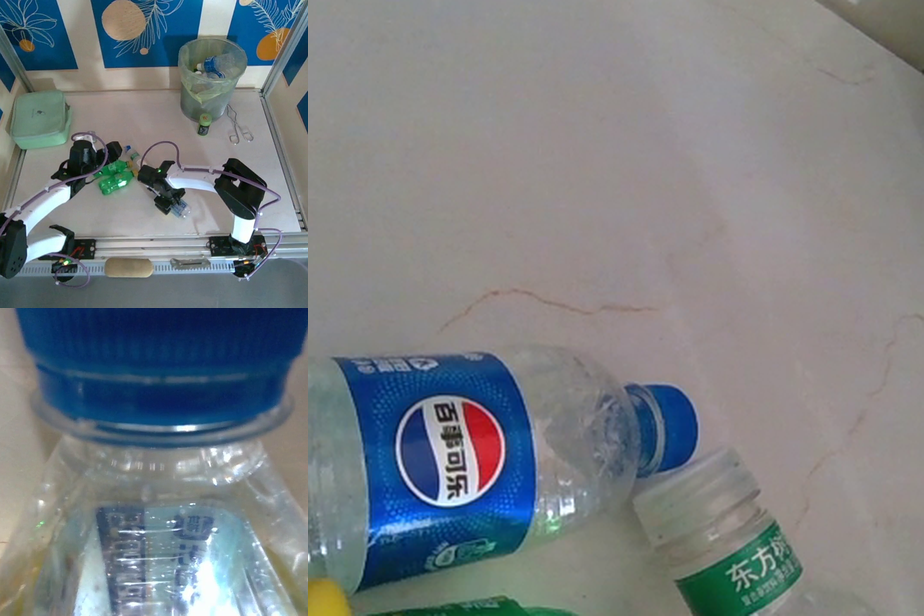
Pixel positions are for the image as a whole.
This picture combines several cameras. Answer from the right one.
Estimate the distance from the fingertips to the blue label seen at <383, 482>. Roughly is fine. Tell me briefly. The blue label seen at <383, 482> is 86 millimetres away.
